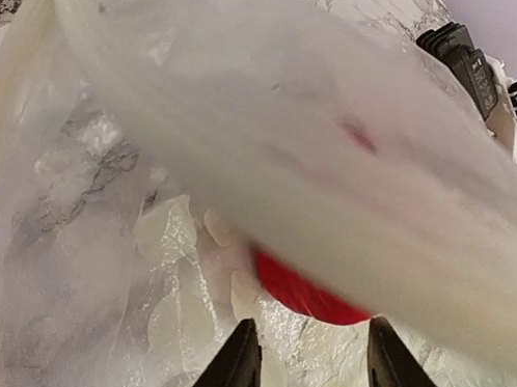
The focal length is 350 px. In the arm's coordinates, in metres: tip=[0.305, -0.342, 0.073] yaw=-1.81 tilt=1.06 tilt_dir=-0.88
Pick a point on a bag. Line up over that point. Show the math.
Bag: pixel (157, 101)
Where the gripper would land: (202, 312)
Offset right in the picture: about -0.031 m
Offset up in the picture: about 0.091 m
Picture right, in the arm's axes = (cos(yaw), sin(yaw)) = (cos(-1.81), sin(-1.81)) = (-0.237, -0.972)
Picture up, in the arm's axes = (-sin(yaw), cos(yaw)) = (0.972, -0.237)
Move = offset right * picture right + offset up * picture up = -0.031 * (-0.237, -0.972) + 0.091 * (0.972, -0.237) = (0.096, 0.009) m
New position = tip + move = (0.305, -0.342) + (0.096, 0.009) = (0.401, -0.333) m
Distance to move = sqrt(0.096^2 + 0.009^2) = 0.096 m
Already lined up (within 0.02 m)? 0.096 >= 0.02, so no
